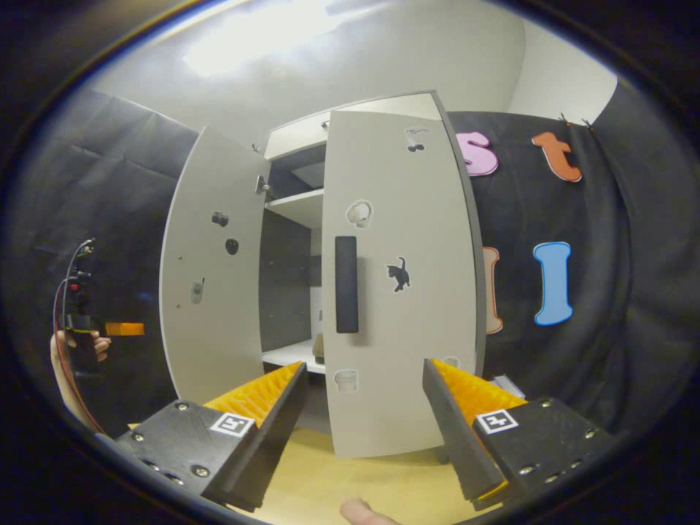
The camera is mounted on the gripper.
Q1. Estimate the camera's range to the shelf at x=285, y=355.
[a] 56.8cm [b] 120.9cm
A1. a

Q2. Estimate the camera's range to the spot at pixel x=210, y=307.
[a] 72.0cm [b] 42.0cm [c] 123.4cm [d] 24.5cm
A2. b

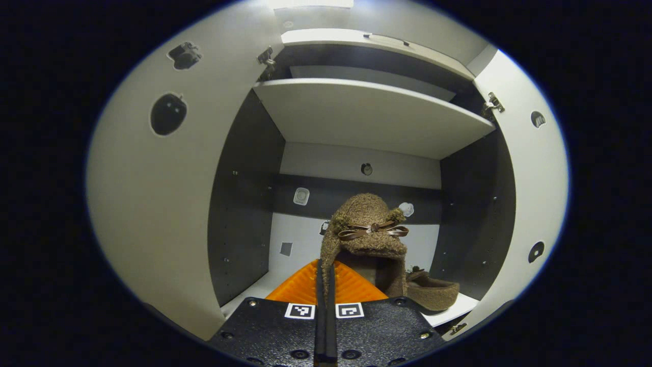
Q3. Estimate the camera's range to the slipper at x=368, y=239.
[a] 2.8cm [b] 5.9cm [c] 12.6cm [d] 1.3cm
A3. c

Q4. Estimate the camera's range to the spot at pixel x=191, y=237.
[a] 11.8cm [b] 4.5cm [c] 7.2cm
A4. a

